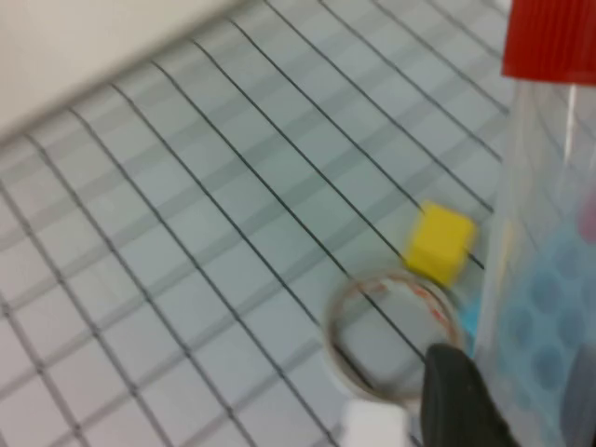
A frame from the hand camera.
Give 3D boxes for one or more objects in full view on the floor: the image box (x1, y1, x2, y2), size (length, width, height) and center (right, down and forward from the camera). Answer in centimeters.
yellow cube: [404, 201, 476, 286], [4.4, 3.9, 3.0], [9.7, 1.7, 39.4] cm

